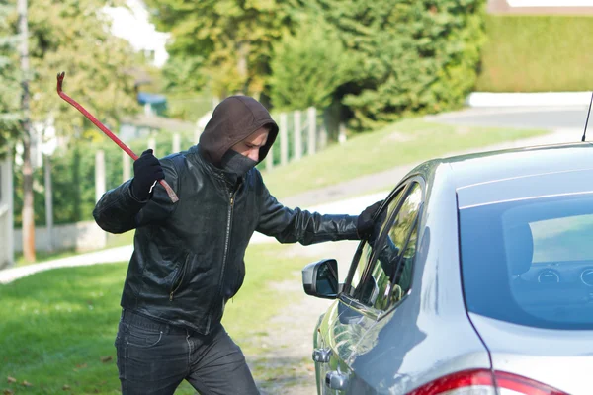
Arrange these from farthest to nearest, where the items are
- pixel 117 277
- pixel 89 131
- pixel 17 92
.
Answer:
pixel 89 131
pixel 17 92
pixel 117 277

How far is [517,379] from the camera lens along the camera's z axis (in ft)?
7.09

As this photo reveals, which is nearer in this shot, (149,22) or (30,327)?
(30,327)

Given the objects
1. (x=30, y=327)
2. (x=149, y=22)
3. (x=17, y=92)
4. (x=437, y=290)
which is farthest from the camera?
(x=149, y=22)

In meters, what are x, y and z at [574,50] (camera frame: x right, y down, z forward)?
(10.82, -5.71, 39.53)

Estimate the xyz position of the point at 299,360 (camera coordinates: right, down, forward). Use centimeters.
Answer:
(3, 125, 777)

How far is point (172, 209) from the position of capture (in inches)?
152

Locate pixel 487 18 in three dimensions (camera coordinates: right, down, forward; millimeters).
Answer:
(7282, -6830, 38688)

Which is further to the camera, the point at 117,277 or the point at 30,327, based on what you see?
the point at 117,277

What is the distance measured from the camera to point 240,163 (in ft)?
12.9

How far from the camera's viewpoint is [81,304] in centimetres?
1044

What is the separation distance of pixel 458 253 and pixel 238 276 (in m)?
1.66

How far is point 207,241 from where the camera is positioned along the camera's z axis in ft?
12.9

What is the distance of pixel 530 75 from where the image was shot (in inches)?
1565

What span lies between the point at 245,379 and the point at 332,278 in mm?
548

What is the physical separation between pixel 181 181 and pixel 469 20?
3462cm

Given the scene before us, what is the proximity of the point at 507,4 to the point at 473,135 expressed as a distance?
68.3ft

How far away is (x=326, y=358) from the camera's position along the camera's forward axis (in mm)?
3502

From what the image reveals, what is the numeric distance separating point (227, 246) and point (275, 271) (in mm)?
8918

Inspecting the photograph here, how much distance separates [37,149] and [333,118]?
38.8 ft

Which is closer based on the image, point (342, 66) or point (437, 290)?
point (437, 290)

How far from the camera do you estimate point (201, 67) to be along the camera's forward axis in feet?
157

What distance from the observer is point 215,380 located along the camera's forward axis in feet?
13.4
